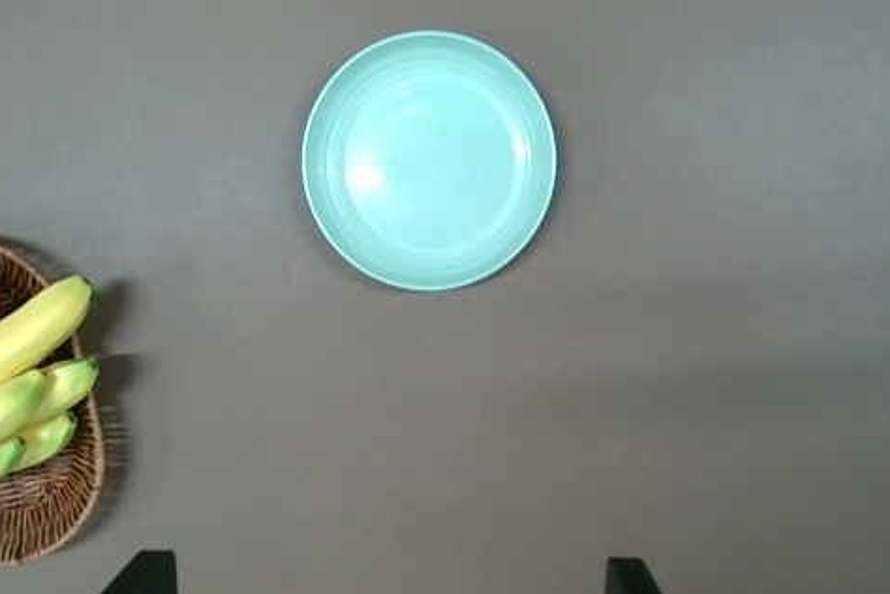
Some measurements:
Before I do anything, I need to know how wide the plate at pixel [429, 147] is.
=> From the image, the width of the plate at pixel [429, 147] is estimated at 7.8 inches.
